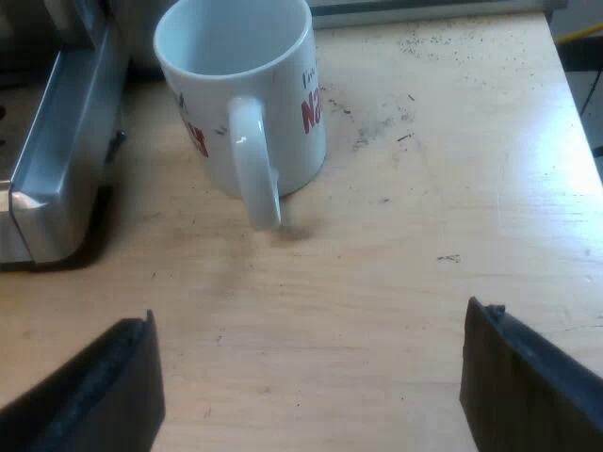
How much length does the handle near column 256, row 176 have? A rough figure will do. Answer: ~7 cm.
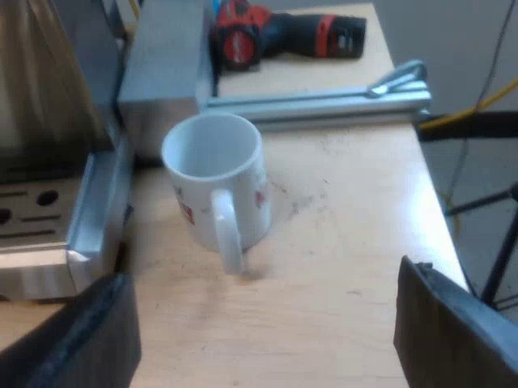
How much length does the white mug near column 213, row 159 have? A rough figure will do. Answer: ~12 cm.
